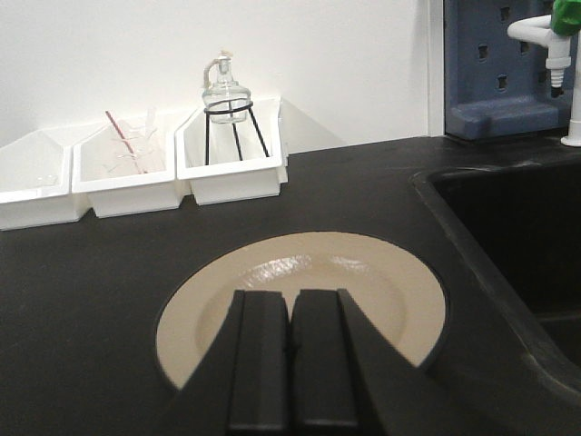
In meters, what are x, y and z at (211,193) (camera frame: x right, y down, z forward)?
(-0.124, -0.023, 0.680)

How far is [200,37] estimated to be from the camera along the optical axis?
796 mm

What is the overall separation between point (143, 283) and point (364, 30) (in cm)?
57.1

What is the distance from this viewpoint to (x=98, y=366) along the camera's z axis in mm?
391

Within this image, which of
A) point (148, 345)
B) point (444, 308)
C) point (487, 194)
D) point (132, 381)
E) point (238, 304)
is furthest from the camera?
point (487, 194)

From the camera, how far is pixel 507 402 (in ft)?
0.989

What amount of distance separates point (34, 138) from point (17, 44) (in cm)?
16.7

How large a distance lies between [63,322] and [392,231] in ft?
1.216

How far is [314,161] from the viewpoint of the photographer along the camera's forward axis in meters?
0.813

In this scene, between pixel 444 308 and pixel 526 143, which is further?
pixel 526 143

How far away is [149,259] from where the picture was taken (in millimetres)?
554

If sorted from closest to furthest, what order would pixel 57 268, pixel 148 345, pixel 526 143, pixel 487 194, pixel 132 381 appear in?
pixel 132 381, pixel 148 345, pixel 57 268, pixel 487 194, pixel 526 143

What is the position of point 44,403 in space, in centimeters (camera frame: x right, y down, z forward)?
(-19.9, 15.5, 35.9)

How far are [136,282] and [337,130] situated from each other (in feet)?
1.634

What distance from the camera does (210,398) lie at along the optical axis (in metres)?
0.075

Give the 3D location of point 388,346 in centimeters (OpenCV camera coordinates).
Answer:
(1.9, 2.8, 9.0)

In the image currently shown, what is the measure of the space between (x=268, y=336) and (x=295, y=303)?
1.7cm

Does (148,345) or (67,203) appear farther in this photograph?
(67,203)

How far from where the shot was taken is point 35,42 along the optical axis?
798 mm

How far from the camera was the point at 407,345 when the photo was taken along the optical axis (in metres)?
0.301

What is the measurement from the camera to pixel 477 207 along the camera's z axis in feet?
2.240

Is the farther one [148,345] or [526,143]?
[526,143]

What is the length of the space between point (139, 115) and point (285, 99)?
280mm
